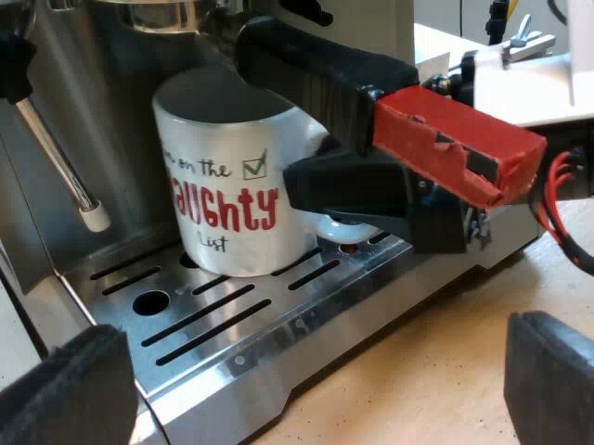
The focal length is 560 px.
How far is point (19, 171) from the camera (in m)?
0.288
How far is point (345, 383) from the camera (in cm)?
32.5
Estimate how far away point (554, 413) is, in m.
0.097
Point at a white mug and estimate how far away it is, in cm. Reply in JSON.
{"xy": [232, 136], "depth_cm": 25.9}
